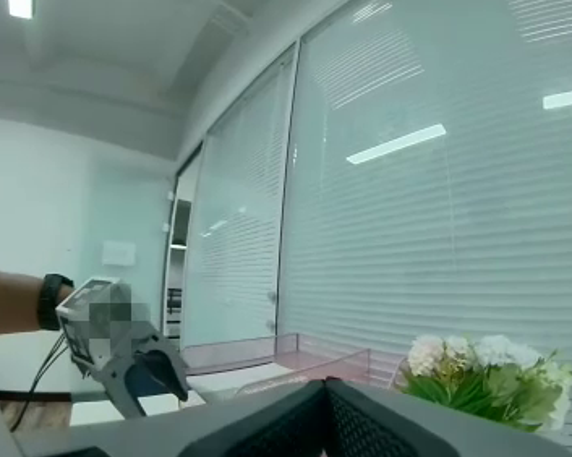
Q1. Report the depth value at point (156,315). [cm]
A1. From where the picture was taken, point (156,315) is about 239.1 cm away.

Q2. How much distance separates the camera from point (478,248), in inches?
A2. From the viewpoint of this photo, point (478,248) is 14.4 in away.

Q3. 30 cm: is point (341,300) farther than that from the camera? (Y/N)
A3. Y.

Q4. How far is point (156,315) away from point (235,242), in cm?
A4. The real-world distance between point (156,315) and point (235,242) is approximately 187.2 cm.

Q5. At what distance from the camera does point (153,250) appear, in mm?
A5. From where the picture was taken, point (153,250) is about 2535 mm away.

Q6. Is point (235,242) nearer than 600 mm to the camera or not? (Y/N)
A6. N.

